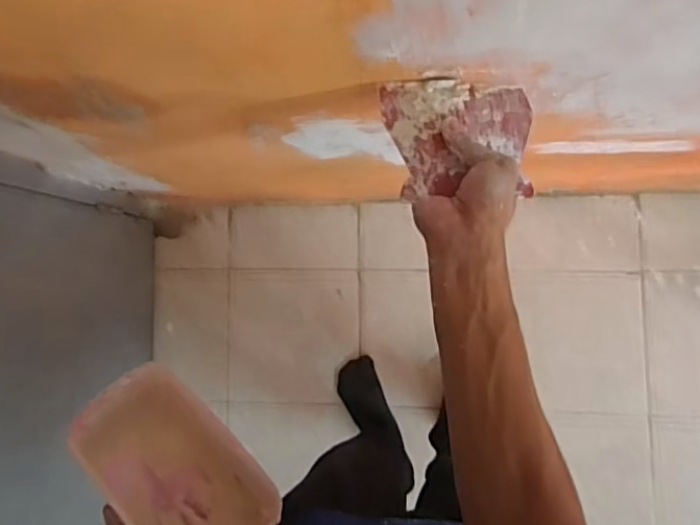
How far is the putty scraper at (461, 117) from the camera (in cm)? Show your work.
Edge pixels: (383, 123), (532, 123)
Actual size: about 12.1 cm
Size in pixels = 532 - 383 = 149 px
Focal length: about 580 px
Distance from the camera = focal length * actual size / size in pixels = 580 * 12.1 / 149 = 47.1 cm
